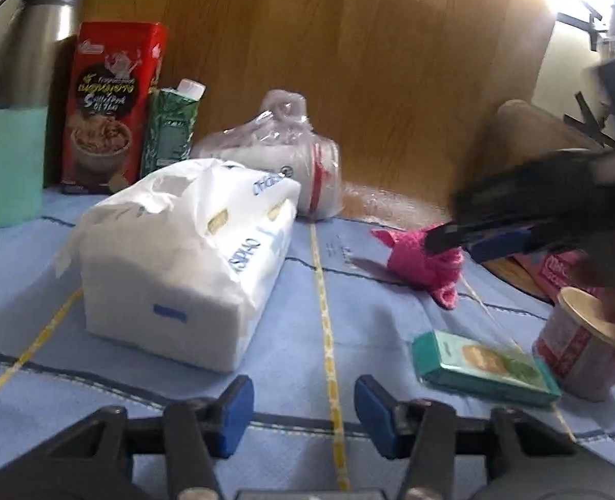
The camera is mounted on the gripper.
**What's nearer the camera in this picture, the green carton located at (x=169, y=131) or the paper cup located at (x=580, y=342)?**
The paper cup

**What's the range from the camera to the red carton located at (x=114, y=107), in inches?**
12.6 in

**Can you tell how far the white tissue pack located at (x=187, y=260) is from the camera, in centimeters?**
15.1 cm

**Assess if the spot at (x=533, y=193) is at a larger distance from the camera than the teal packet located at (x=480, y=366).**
No

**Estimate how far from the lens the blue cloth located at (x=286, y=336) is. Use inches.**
8.2 in

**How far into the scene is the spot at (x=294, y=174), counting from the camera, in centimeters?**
39.2 cm

